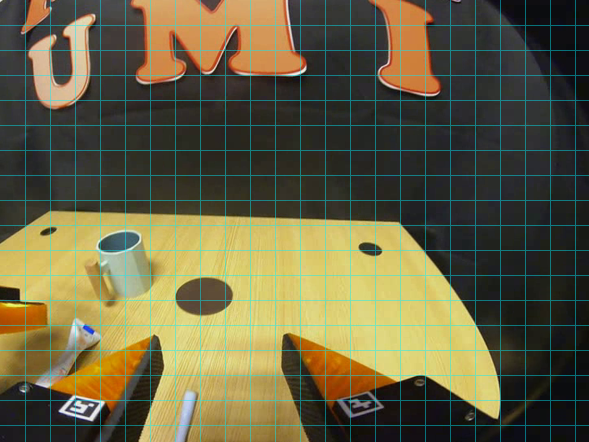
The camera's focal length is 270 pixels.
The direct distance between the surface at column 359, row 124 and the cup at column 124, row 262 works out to 53.4 centimeters.
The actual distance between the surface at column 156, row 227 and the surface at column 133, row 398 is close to 57.2 centimeters.
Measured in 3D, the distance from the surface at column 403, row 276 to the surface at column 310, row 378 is 44.1 centimeters.
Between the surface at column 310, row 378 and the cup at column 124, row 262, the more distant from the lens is the cup at column 124, row 262.
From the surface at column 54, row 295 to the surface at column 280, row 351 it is 41.0 centimeters.
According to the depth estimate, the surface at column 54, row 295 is 29.6 centimeters from the camera.
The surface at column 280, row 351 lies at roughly 30.1 centimeters from the camera.
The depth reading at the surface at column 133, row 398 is 6.3 centimeters.
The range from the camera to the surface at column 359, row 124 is 51.4 centimeters.
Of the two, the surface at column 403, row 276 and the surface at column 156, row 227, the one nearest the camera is the surface at column 403, row 276.
